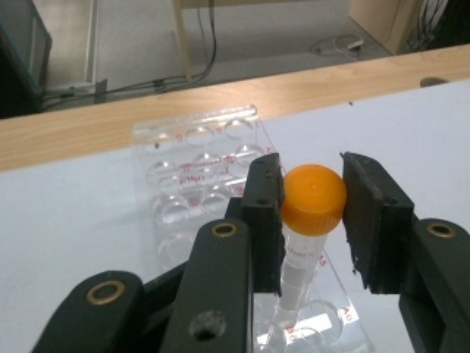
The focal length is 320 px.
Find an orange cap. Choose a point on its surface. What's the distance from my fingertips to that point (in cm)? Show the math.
Where the fingertips would meet: at (307, 182), depth ≈ 11.2 cm
Orange cap: at (312, 208), depth ≈ 8.4 cm
Ahead = object depth - fingertip depth = 8.4 - 11.2 = -2.8 cm
Right of the fingertips ≈ -0.1 cm
Down from the fingertips ≈ 0.6 cm
Total distance = √(ahead² + right² + down²) = √((-2.8)² + (-0.1)² + 0.6²) = 2.9 cm
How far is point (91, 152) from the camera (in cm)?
30.0
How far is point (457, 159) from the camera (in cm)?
29.4
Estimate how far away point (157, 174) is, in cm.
17.3
